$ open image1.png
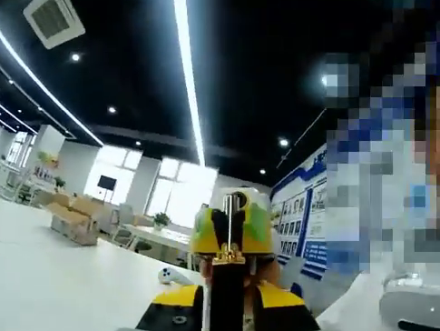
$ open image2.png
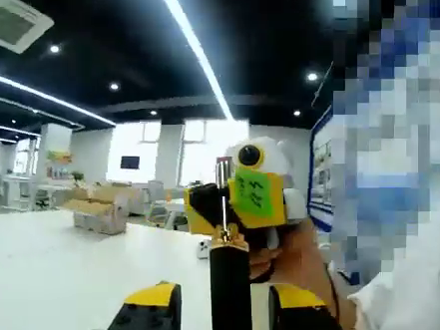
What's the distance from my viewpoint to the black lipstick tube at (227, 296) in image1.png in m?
0.08
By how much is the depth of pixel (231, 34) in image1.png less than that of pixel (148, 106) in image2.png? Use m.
2.74
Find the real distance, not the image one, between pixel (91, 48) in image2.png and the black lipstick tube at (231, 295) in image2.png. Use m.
3.62
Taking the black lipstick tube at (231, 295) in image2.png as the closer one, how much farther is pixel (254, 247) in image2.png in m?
0.10
